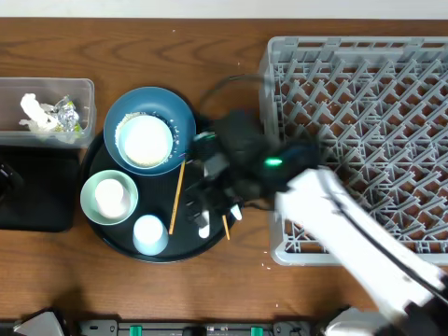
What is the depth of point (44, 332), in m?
0.632
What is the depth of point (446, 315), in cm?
44.7
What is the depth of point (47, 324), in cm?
65.5
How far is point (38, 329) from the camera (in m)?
0.618
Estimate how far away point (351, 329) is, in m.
0.597
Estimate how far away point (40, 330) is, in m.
0.623
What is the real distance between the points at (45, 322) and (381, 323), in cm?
47.2
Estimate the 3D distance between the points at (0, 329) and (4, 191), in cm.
29.4
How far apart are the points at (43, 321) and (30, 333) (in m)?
0.077
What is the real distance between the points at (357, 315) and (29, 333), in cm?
47.4
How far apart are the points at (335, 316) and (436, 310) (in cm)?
25.5
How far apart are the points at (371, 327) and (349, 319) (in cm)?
10.0
